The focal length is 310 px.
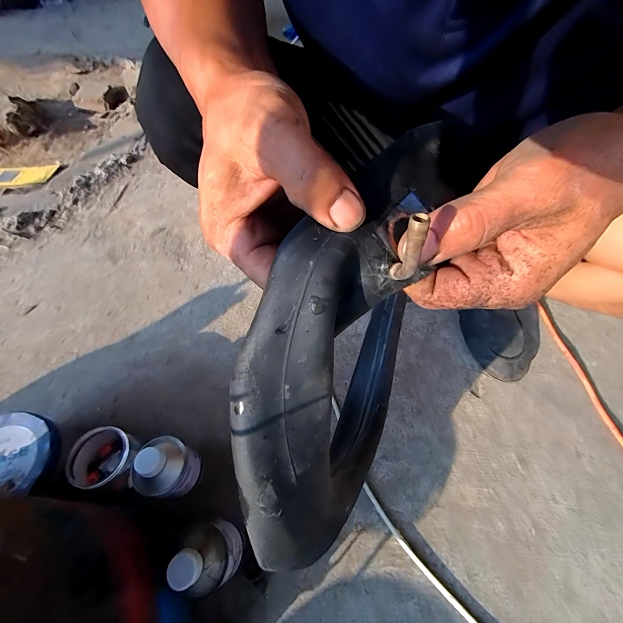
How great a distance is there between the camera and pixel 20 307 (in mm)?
580

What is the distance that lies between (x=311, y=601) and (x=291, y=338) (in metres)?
0.397

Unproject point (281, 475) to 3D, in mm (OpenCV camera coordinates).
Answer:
(-15, 81, 152)

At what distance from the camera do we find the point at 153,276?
25.09 inches

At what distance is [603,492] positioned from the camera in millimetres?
416

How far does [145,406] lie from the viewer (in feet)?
1.605

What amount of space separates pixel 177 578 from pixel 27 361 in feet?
1.503

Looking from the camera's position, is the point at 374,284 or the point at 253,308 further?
the point at 253,308

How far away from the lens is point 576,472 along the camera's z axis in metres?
0.430

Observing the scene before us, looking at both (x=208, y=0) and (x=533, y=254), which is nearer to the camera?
(x=533, y=254)

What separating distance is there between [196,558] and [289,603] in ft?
0.474

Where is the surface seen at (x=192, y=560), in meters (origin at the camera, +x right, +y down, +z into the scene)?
(-0.116, 0.243, 0.299)

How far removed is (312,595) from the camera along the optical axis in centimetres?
36.3

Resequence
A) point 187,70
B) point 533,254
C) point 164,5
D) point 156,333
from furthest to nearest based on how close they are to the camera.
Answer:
point 156,333
point 164,5
point 187,70
point 533,254

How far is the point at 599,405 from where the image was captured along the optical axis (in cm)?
47.9

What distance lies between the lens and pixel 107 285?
61.5 cm

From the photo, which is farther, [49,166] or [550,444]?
[49,166]

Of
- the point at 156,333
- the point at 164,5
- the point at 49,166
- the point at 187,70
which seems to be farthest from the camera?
the point at 49,166

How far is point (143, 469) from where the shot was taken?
34.5 centimetres

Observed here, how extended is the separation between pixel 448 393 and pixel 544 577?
0.234 m

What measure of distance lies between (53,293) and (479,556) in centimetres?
82.6

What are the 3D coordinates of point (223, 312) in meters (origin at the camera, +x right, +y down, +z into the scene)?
(-0.169, 0.001, 0.588)

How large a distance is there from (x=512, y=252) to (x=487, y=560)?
16.91 inches
